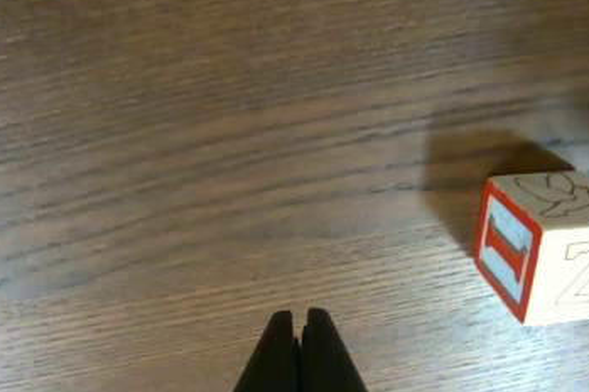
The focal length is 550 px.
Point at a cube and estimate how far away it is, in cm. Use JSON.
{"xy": [564, 234], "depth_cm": 13.1}
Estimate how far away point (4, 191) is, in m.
0.136
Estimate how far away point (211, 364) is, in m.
0.166
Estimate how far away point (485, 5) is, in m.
0.139
